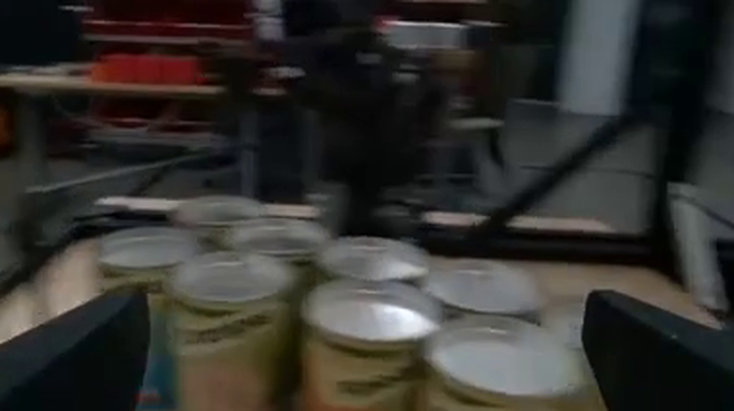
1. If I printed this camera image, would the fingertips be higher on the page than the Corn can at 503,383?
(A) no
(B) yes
(B) yes
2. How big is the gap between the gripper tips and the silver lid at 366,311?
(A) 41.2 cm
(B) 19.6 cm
(B) 19.6 cm
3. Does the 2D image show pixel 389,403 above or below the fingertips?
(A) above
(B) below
(B) below
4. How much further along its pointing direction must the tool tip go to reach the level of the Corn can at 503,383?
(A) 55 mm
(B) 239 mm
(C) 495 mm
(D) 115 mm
(D) 115 mm
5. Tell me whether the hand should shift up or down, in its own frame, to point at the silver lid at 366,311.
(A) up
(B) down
(B) down
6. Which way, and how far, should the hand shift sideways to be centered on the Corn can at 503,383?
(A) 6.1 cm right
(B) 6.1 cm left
(A) 6.1 cm right
